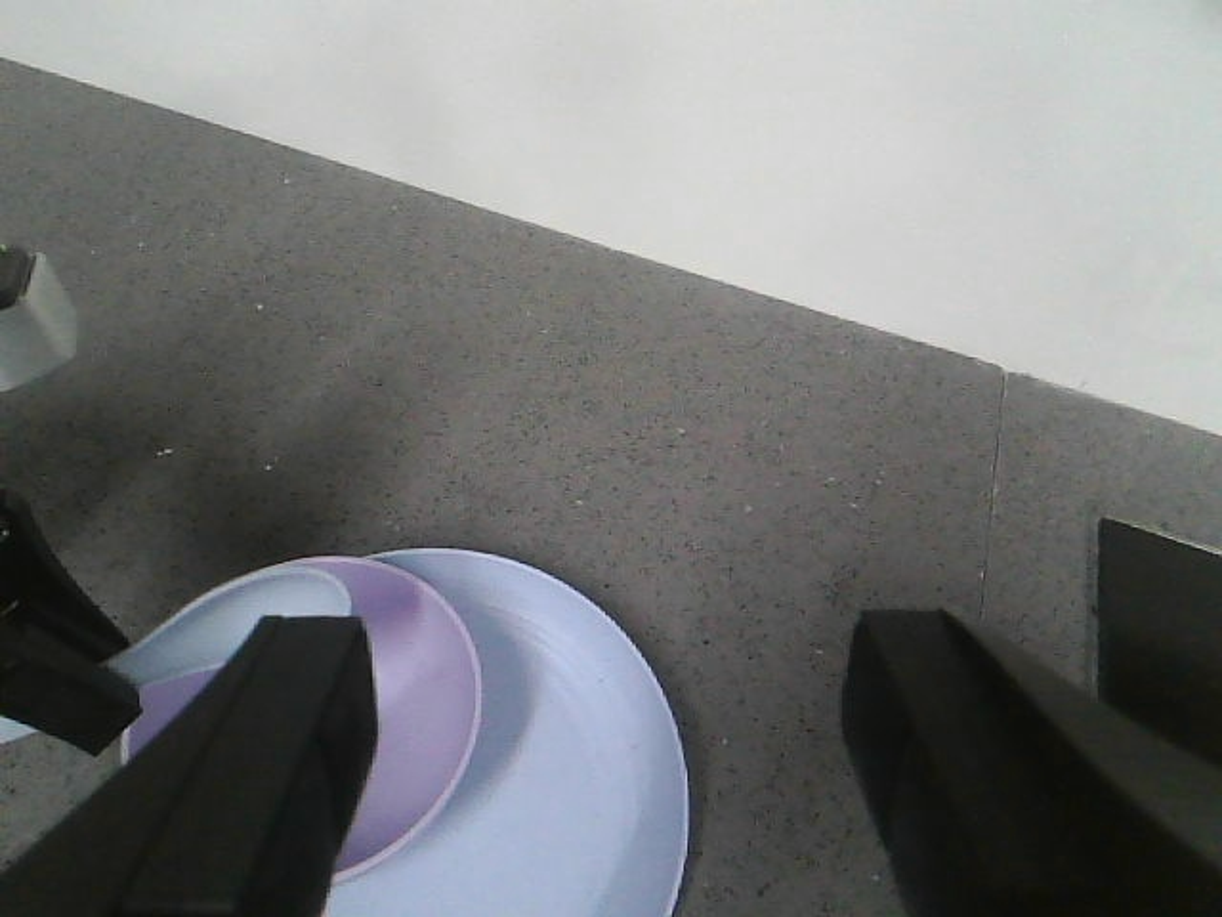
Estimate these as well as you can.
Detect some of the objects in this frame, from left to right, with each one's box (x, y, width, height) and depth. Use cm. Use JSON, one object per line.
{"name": "purple bowl", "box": [122, 558, 359, 323], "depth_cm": 41.7}
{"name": "light blue plate", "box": [327, 548, 362, 369], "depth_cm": 40.7}

